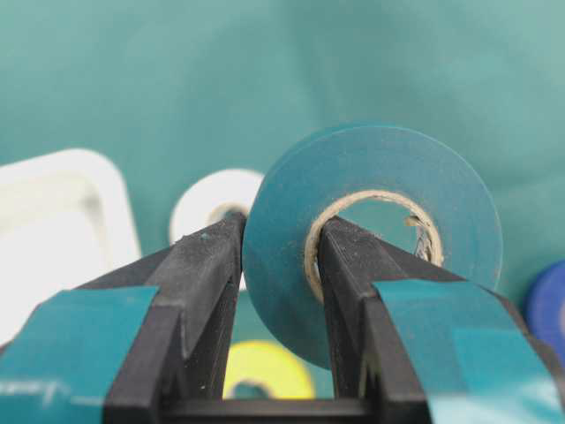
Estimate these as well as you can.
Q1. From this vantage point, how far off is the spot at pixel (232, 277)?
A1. 0.140 meters

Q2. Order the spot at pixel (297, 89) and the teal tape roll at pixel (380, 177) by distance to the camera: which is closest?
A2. The teal tape roll at pixel (380, 177)

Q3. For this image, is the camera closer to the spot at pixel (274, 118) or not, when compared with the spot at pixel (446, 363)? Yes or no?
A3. No

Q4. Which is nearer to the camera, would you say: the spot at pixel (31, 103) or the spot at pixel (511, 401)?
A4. The spot at pixel (511, 401)

